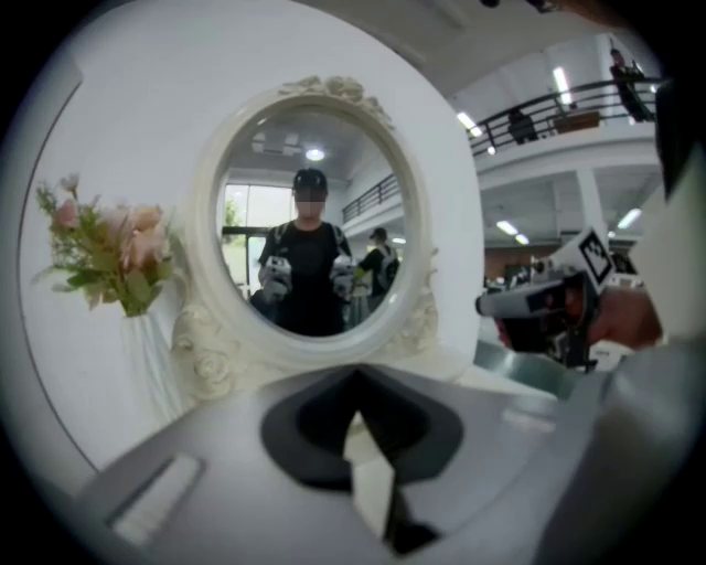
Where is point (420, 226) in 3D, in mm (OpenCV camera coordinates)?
(181, -151, 414)

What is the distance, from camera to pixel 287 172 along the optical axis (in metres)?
0.299

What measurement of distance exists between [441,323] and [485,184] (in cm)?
315.9

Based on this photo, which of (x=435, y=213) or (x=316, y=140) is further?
(x=435, y=213)

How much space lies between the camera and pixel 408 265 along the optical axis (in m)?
0.435

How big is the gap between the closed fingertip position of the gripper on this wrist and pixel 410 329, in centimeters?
36.1

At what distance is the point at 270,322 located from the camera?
11.50 inches

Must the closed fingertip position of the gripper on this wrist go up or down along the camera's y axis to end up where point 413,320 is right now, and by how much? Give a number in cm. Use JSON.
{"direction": "down", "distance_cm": 4.9}

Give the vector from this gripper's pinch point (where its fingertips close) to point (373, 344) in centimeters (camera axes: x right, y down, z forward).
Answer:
(3.9, 9.0, 26.0)

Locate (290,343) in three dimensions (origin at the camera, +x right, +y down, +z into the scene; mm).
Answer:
(-116, 113, 287)

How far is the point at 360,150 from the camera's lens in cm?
37.0

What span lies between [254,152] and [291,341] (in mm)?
387

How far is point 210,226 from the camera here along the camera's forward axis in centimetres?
20.8

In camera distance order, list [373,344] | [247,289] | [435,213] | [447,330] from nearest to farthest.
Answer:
[247,289] < [373,344] < [435,213] < [447,330]

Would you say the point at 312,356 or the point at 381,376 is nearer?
the point at 381,376

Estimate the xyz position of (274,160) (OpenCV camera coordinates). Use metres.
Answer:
(-0.164, -0.255, 0.281)

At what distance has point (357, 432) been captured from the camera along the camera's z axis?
29.0 cm

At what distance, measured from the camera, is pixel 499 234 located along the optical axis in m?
3.059

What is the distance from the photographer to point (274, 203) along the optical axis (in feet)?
0.962

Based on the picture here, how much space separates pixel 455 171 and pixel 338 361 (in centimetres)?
78.6

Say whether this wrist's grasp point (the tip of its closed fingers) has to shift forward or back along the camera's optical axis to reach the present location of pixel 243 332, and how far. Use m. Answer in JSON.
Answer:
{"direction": "forward", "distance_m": 0.131}

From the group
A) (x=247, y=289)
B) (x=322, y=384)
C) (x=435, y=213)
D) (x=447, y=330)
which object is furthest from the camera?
(x=447, y=330)

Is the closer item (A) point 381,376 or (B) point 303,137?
(A) point 381,376

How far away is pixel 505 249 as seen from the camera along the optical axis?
3.066 meters

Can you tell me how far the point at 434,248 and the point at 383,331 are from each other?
0.894 ft

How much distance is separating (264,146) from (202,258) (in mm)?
260

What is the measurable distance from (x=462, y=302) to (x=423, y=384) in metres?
0.666
